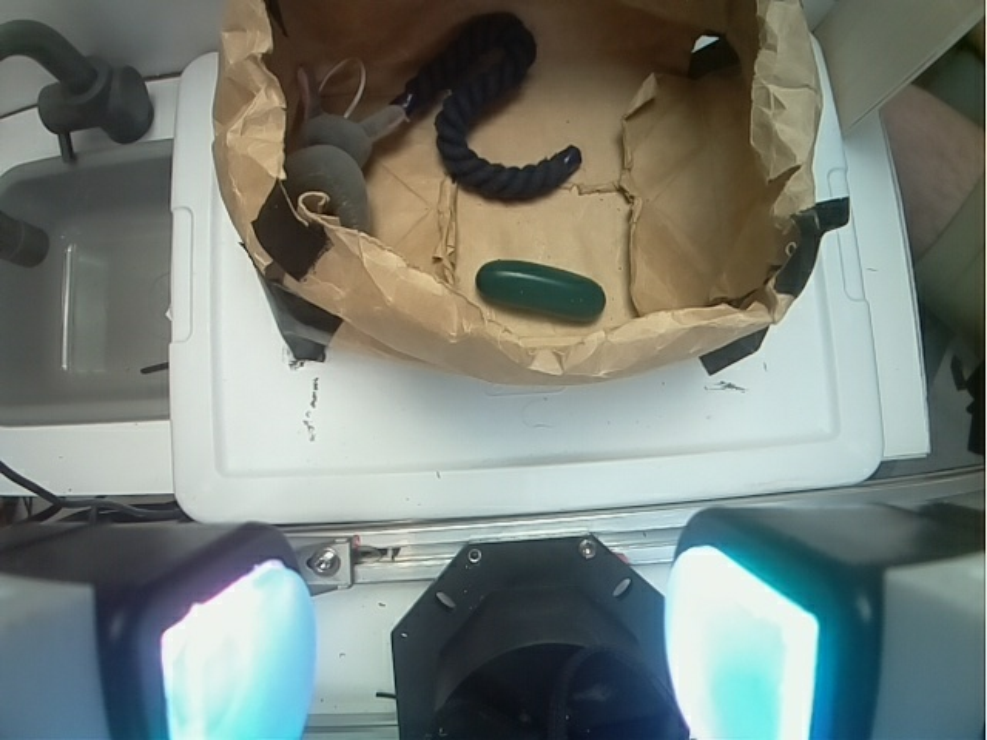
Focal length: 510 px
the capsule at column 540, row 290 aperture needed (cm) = 3
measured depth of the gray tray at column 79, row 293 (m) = 0.31
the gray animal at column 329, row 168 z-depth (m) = 0.26
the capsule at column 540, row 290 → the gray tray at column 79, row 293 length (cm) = 29
